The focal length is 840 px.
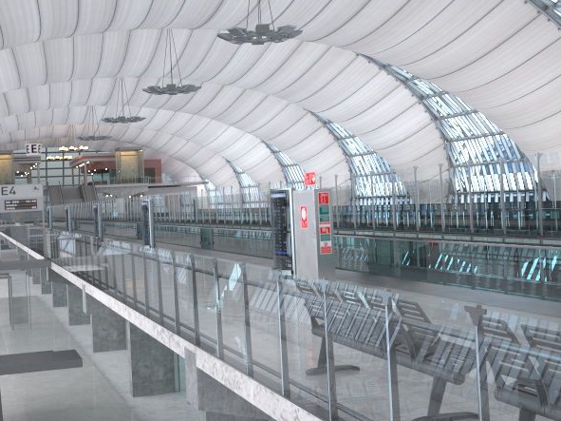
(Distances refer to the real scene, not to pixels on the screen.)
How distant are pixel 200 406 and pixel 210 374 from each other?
0.78 metres

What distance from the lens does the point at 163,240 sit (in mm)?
32692

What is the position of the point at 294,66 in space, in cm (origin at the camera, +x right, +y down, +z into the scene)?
(107, -1097, 6438)

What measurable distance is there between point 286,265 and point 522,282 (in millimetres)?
5962

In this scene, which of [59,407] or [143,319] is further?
[59,407]

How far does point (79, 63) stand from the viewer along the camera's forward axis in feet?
196

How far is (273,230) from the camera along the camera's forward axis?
56.3 feet

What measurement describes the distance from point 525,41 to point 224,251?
99.0 ft

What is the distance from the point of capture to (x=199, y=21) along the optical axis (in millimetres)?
47309

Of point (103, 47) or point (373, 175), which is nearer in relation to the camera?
point (373, 175)

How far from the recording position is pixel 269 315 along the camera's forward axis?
7.37 metres

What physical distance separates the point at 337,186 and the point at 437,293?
24.9 ft

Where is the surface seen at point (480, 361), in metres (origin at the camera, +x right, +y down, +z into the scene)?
(1.02, 0.77, 4.37)

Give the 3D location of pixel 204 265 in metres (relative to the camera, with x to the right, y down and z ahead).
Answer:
(-0.84, 0.61, 9.29)

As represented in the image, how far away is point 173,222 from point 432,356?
105 ft

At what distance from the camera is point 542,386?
392cm

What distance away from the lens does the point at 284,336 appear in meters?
7.04

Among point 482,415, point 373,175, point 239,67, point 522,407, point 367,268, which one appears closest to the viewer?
point 522,407

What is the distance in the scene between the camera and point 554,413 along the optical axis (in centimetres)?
385

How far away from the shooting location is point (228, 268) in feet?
27.7

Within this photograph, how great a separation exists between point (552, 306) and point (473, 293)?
1786 millimetres

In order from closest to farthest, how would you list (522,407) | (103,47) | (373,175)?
(522,407) → (373,175) → (103,47)

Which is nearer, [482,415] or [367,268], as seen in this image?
[482,415]
